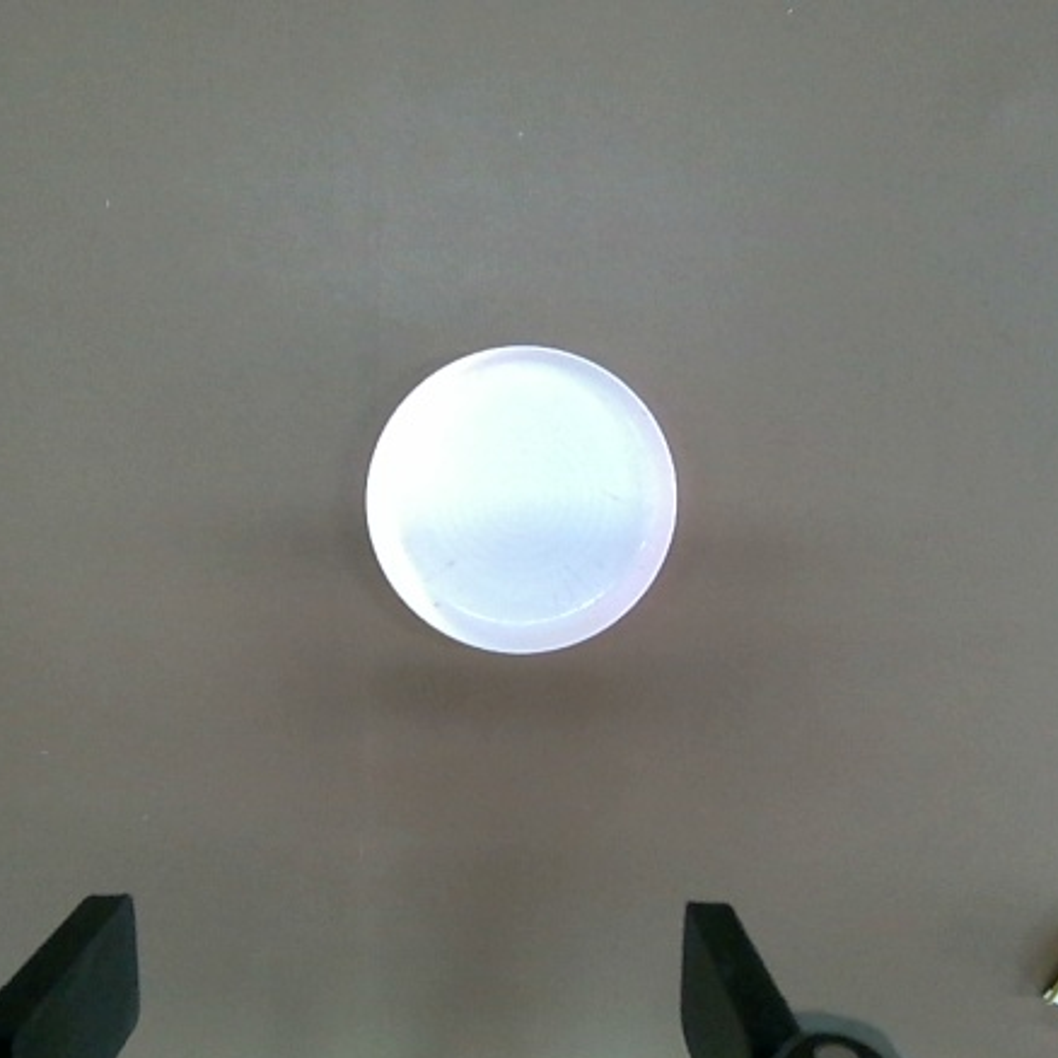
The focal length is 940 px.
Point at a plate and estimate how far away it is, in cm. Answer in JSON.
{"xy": [518, 481], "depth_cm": 56.1}
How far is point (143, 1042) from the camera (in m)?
0.668
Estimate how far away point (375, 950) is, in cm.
64.6
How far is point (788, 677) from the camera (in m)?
0.592
